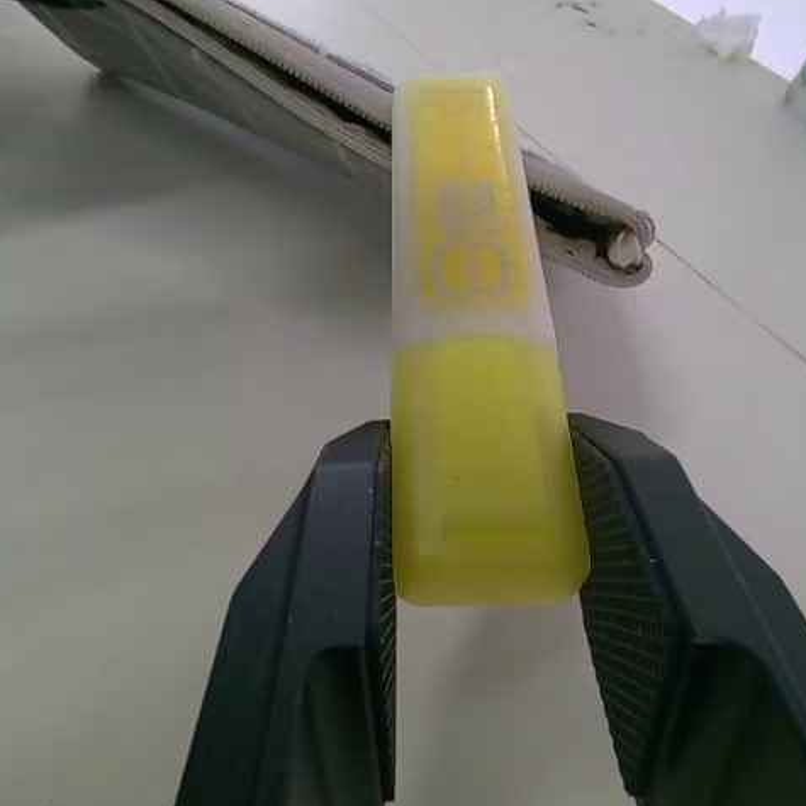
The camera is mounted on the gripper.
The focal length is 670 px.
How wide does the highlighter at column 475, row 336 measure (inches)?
0.9 inches
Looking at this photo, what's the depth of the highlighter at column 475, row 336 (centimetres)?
10.0 centimetres
